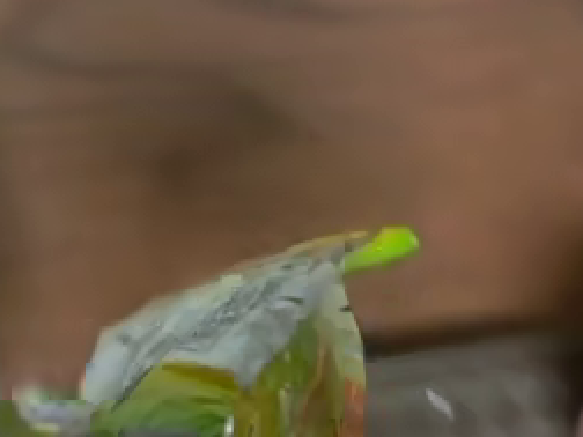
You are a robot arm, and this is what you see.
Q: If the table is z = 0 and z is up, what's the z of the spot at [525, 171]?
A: 0 millimeters
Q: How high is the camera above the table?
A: 299 millimeters
